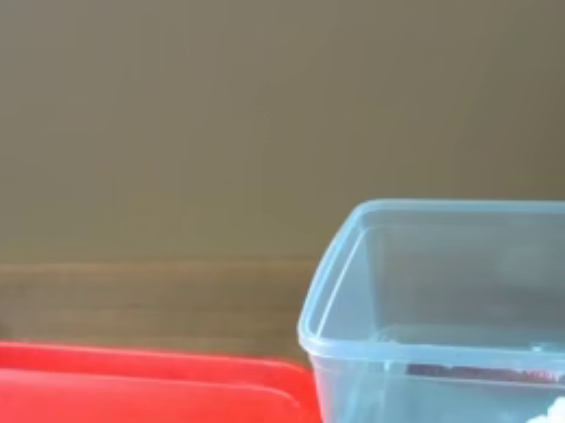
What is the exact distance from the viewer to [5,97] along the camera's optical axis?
64.2 cm

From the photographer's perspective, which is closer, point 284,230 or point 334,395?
point 334,395

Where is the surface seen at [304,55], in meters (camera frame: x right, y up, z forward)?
(0.020, 0.124, 0.584)

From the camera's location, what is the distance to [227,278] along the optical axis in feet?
1.999

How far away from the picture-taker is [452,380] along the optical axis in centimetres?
28.3

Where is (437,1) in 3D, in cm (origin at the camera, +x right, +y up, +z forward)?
(12.1, 16.2, 55.2)

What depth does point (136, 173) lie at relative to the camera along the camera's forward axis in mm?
645

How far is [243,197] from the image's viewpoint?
63.6 cm

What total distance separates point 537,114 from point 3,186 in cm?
47.3

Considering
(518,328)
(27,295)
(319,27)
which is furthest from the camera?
(27,295)

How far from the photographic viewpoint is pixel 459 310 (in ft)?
1.505

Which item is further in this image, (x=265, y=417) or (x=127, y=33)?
(x=127, y=33)

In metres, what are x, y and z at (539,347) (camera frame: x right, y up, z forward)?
(0.169, -0.089, 0.444)

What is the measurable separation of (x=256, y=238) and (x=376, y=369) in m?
0.362

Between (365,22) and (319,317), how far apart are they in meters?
0.312

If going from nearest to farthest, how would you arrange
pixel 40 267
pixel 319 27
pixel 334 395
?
pixel 334 395 < pixel 319 27 < pixel 40 267

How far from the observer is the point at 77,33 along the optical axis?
2.004 feet

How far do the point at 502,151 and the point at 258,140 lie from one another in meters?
0.206

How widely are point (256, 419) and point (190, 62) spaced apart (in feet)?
1.027

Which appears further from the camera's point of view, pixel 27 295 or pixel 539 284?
pixel 27 295

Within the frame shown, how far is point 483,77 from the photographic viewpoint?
0.564 m

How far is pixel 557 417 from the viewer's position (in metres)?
0.279

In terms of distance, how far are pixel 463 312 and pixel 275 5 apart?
0.284 meters
